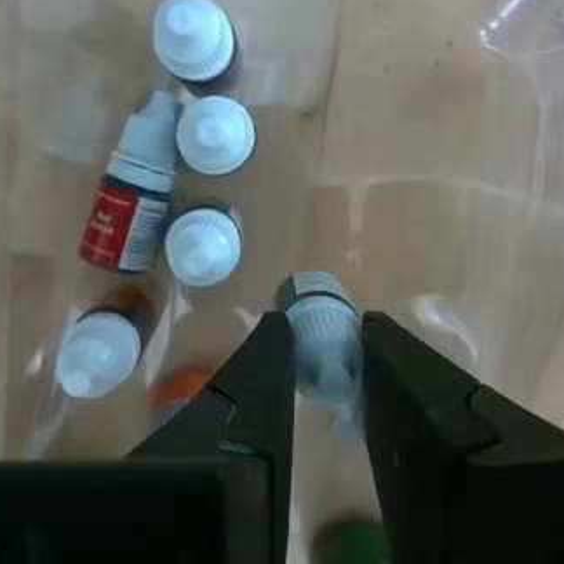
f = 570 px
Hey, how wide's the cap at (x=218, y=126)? 1.5 centimeters
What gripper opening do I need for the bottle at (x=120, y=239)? 1.5 centimeters
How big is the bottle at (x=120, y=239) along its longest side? 4.2 centimeters
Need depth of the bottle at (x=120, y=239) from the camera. 13.1 centimeters
